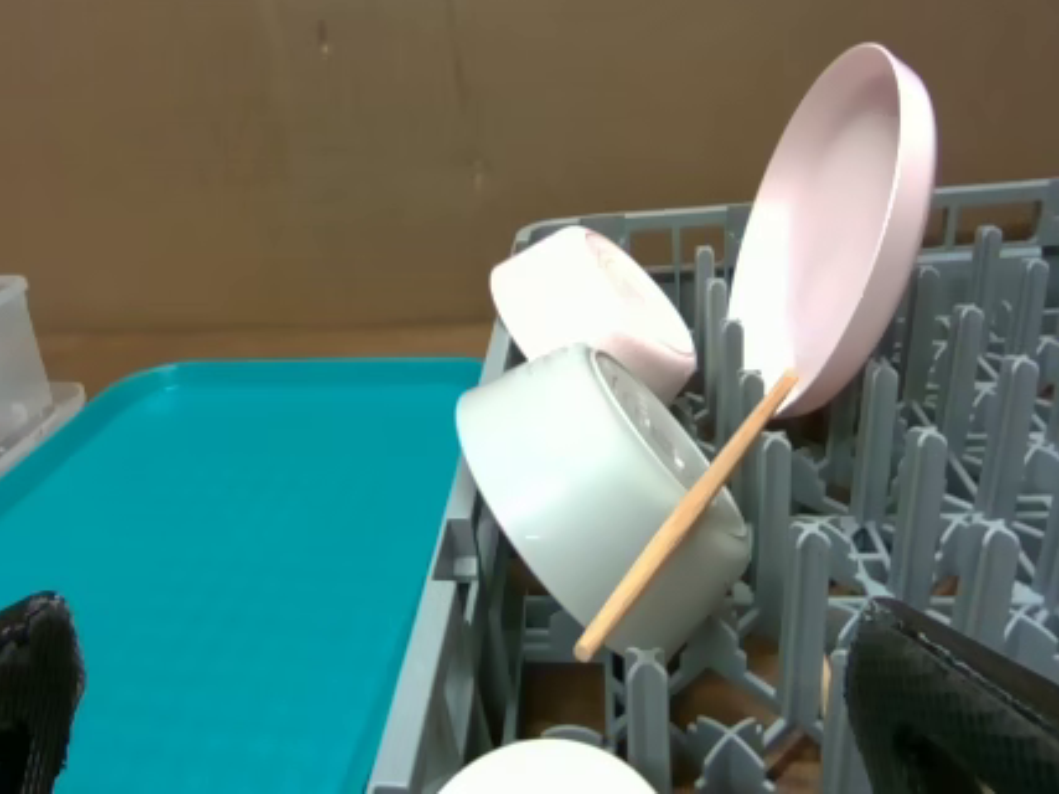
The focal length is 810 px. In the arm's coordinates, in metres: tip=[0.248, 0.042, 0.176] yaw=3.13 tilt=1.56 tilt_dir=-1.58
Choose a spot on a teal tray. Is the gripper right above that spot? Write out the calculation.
Teal tray: pixel (221, 509)
Where the gripper would land: below the image
Error right in the image ≈ -0.162 m
Error up in the image ≈ 0.299 m
Image right, in the arm's axes = (cos(yaw), sin(yaw)) = (cos(3.13), sin(3.13)) = (-1.000, 0.012)
Image up, in the arm's axes = (-sin(yaw), cos(yaw)) = (-0.012, -1.000)
Move = error right · image right + error up · image up = -0.162 · (-1.000, 0.012) + 0.299 · (-0.012, -1.000) = (0.158, -0.301) m
Target = tip + move = (0.248, 0.042) + (0.158, -0.301) = (0.406, -0.259) m
Length of the move = √(0.158² + (-0.301)²) = 0.340 m
Lined up (within 0.02 m)? 0.340 ≥ 0.02, so no
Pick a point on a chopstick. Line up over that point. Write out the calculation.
Chopstick: pixel (673, 532)
Where the gripper would land: below the image
Error right in the image ≈ 0.048 m
Error up in the image ≈ 0.104 m
Image right, in the arm's axes = (cos(yaw), sin(yaw)) = (cos(3.13), sin(3.13)) = (-1.000, 0.012)
Image up, in the arm's axes = (-sin(yaw), cos(yaw)) = (-0.012, -1.000)
Move = error right · image right + error up · image up = 0.048 · (-1.000, 0.012) + 0.104 · (-0.012, -1.000) = (-0.049, -0.103) m
Target = tip + move = (0.248, 0.042) + (-0.049, -0.103) = (0.199, -0.061) m
Length of the move = √((-0.049)² + (-0.103)²) = 0.114 m
Lined up before moving (within 0.02 m)? 0.114 ≥ 0.02, so no
